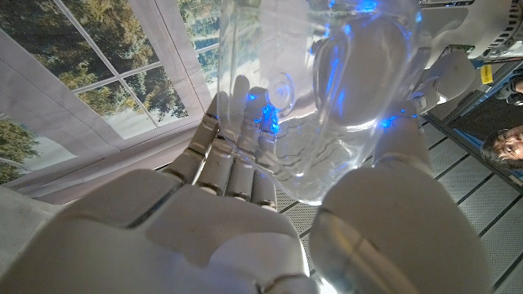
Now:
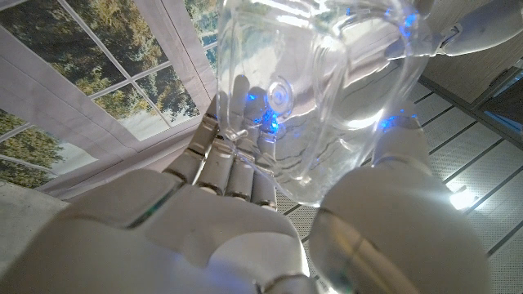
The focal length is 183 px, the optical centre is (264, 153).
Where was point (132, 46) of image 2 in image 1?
[123, 44]
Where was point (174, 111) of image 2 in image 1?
[162, 111]
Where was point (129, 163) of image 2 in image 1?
[111, 162]
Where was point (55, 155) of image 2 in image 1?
[29, 150]
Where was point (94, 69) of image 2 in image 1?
[80, 63]
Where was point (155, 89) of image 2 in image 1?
[144, 88]
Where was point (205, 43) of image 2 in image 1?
[197, 47]
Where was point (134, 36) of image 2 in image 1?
[125, 34]
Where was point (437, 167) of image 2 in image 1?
hidden
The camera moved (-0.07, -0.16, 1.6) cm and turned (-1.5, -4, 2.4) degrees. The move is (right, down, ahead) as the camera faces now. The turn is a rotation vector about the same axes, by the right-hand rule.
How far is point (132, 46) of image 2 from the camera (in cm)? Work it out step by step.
Same point in image 1: (123, 44)
Lens distortion: small, but non-square pixels can throw off triangulation
Depth by eye ≈ 45.2 cm
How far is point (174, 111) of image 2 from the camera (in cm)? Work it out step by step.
Same point in image 1: (162, 111)
Lens distortion: small
Without the rotation = (162, 111) rotated by (1.5, 4, -2.4) degrees = (176, 111)
Parallax in x = 176 - 174 = 2 px, too small to triangulate
Depth by eye ≈ 62.9 cm
